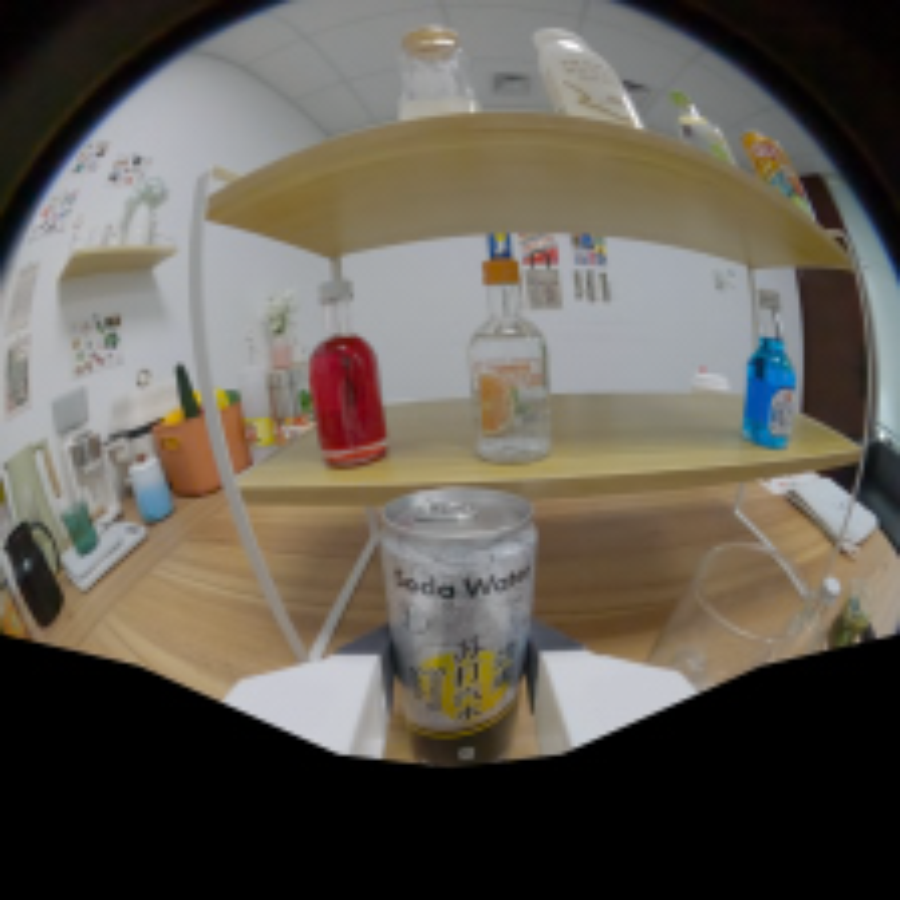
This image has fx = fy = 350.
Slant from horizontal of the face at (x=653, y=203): 0 degrees
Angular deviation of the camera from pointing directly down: 71 degrees
